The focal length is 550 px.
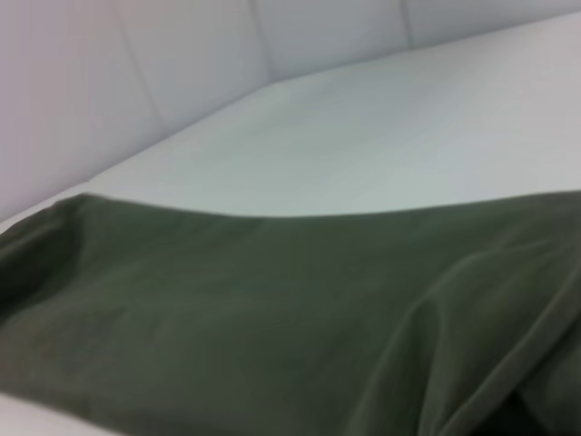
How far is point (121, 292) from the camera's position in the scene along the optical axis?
1.510ft

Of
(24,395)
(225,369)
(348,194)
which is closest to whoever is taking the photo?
(225,369)

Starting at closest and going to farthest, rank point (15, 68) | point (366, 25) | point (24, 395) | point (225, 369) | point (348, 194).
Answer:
point (225, 369) → point (24, 395) → point (348, 194) → point (15, 68) → point (366, 25)

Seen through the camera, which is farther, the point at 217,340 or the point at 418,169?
the point at 418,169

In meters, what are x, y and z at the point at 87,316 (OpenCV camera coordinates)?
(-0.163, 0.075, 0.434)

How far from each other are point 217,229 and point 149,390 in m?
0.235

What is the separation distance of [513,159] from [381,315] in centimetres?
22.8

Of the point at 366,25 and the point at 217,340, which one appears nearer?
the point at 217,340

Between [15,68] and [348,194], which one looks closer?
[348,194]

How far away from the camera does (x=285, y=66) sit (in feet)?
4.475

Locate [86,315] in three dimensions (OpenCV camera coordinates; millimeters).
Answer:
(-165, 75, 436)

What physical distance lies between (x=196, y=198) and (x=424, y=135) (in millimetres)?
275

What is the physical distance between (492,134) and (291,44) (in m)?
0.875

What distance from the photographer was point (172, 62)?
3.908 feet

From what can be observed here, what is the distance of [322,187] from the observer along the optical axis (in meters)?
0.555

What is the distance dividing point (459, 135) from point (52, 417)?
44.6 centimetres

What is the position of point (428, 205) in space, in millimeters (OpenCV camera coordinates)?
(103, -11, 428)

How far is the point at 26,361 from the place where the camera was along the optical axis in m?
0.401

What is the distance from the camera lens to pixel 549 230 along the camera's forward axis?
33.9 centimetres

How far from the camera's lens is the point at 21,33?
942mm

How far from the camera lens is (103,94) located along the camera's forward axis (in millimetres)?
1066

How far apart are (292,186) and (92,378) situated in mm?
302

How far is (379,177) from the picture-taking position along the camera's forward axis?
1.729ft
